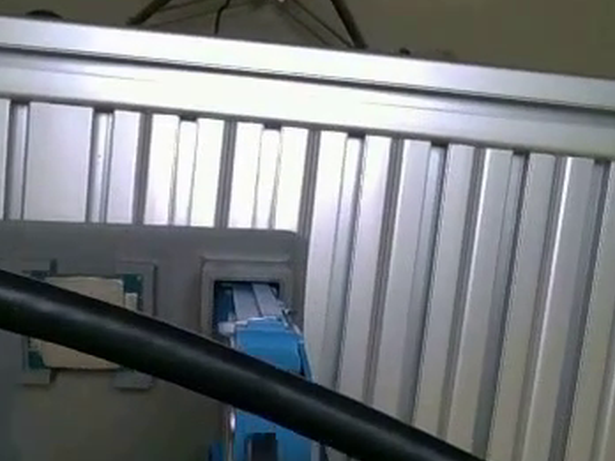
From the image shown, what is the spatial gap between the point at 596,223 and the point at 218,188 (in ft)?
0.61

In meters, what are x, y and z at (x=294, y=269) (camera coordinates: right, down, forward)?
(-0.007, 0.018, 0.326)

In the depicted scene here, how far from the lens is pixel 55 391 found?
12.47 inches

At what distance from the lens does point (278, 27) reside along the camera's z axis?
1105 mm

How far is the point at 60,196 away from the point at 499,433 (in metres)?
0.24

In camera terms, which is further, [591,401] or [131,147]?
[591,401]

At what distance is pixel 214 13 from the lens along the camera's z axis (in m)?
1.09

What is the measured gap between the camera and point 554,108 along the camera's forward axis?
34.7cm

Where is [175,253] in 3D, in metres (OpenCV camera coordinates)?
(-0.061, 0.011, 0.320)

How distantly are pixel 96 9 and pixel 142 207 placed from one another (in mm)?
910

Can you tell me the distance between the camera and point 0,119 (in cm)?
31.5

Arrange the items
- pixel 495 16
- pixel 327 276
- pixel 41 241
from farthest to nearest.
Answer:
1. pixel 495 16
2. pixel 327 276
3. pixel 41 241

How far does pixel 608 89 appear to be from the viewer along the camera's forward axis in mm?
347

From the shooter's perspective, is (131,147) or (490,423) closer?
(131,147)

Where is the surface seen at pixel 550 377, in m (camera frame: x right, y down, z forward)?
(0.120, 0.073, 0.351)

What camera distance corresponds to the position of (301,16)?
1.10m

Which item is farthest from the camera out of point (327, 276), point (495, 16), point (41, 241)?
point (495, 16)

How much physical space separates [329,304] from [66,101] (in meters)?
0.16

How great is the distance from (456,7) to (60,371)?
1.06 m

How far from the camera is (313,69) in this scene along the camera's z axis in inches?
13.02

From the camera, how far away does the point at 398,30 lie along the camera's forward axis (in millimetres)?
1200

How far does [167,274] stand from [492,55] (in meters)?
1.03
